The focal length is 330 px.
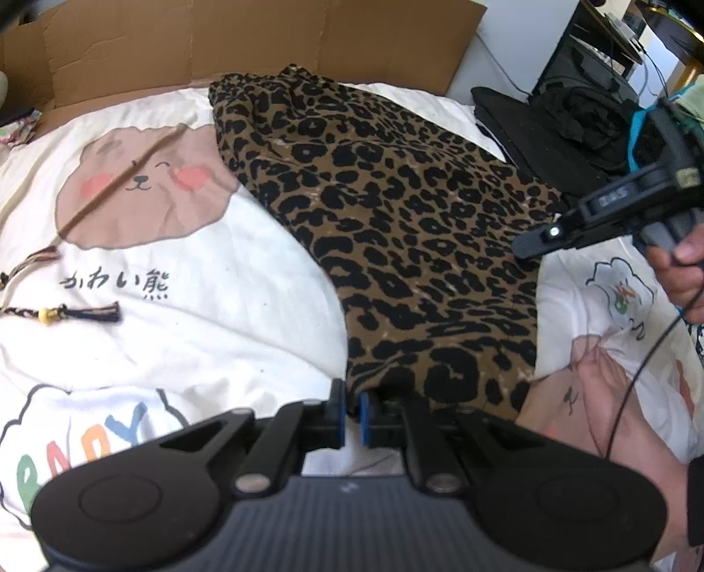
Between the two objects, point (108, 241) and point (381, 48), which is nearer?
point (108, 241)

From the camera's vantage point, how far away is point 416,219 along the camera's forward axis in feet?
0.886

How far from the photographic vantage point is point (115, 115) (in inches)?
11.51

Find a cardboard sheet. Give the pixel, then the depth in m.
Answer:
[247,39], 0.368 m

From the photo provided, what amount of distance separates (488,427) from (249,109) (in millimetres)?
324

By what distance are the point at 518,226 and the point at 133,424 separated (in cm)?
37.3

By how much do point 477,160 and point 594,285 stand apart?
0.198 metres

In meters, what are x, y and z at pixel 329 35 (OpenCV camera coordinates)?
(-0.033, -0.424, 0.382)

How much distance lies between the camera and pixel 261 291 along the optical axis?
217 millimetres

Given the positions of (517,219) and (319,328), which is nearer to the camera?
(319,328)

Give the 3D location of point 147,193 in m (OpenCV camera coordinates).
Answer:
(-0.180, -0.100, 0.238)

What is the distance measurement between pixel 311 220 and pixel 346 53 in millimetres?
393

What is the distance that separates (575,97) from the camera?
0.413 m

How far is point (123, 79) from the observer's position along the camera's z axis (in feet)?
1.201

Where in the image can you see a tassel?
(65, 313)

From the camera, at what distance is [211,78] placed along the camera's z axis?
41.1 centimetres

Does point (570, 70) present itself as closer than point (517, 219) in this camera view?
No

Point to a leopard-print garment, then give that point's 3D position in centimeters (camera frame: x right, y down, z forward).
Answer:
(395, 228), at (3.6, -6.2, 25.4)

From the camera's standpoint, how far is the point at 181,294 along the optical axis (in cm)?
20.2

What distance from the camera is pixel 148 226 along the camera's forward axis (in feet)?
0.732
